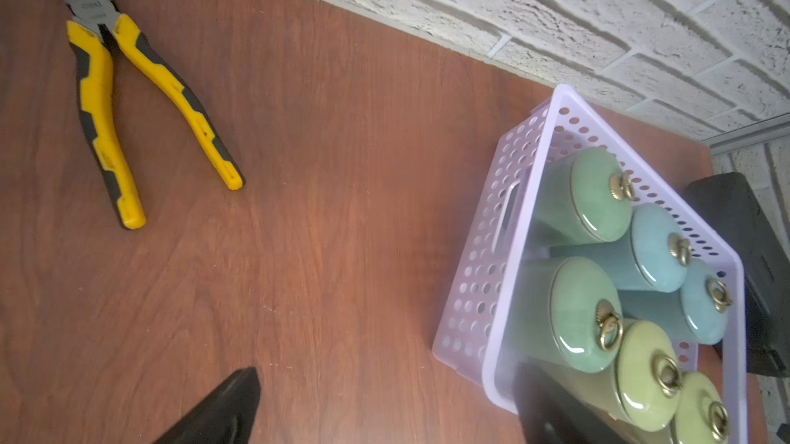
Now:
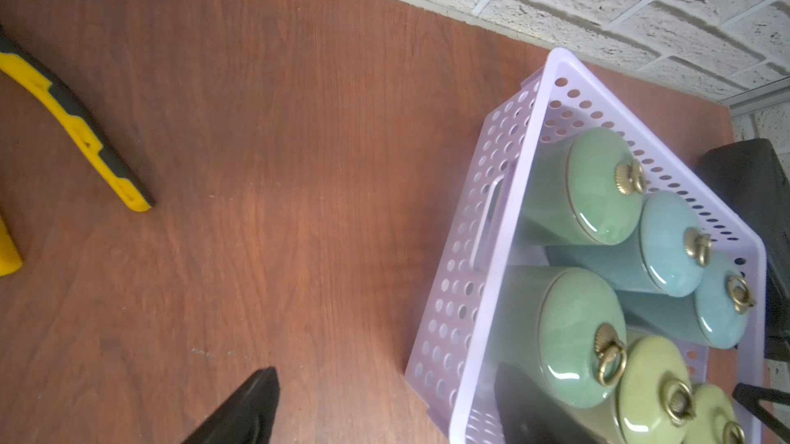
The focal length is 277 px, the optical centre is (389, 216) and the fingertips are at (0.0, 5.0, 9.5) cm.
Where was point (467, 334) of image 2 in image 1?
[492, 303]
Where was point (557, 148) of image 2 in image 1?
[561, 162]
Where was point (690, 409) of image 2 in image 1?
[677, 380]
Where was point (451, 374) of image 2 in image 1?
[478, 336]
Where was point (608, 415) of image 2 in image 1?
[609, 389]
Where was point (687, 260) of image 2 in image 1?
[672, 261]
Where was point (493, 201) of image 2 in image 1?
[510, 201]
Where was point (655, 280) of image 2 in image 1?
[646, 277]
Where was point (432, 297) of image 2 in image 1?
[456, 283]
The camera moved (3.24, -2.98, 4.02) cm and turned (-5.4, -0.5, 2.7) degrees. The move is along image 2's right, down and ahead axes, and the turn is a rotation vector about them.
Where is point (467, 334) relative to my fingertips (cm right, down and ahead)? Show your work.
In image 1: (492, 303)
Lens distortion: small
With the camera's turn undone = (492, 303) rotated by (5.4, 0.5, -2.7) degrees = (496, 270)
Disparity in y = 270 - 334 = -64 px
Pixels from centre = 270 - 216 = 54 px
Depth = (focal length * move down - pixels from centre * move ahead) / disparity = (277 * (-2.98) - 54 * 4.02) / (-64) = (-825.46 - 217.08) / (-64) = -1042.54 / (-64) = 16.3 cm
Right of the camera ~ 4.6 cm
Down from the camera ~ 6.5 cm
Offset = (right, down, depth) - fingertips = (4.6, 6.5, 16.3) - (0.0, 5.0, 9.5) = (4.6, 1.5, 6.8) cm
Between the fingers? no
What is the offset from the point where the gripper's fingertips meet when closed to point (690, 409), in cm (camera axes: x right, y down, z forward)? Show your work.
In image 1: (677, 380)
Lens distortion: small
With the camera's turn undone = (677, 380) rotated by (5.4, 0.5, -2.7) degrees = (675, 335)
Disparity in y = 335 - 409 = -74 px
Pixels from centre = 335 - 216 = 119 px
Depth = (focal length * move down - pixels from centre * move ahead) / disparity = (277 * (-2.98) - 119 * 4.02) / (-74) = (-825.46 - 478.38) / (-74) = -1303.84 / (-74) = 17.6 cm
Right of the camera ~ 19.2 cm
Down from the camera ~ 11.5 cm
Offset = (right, down, depth) - fingertips = (19.2, 11.5, 17.6) - (0.0, 5.0, 9.5) = (19.2, 6.5, 8.1) cm
Between the fingers? no
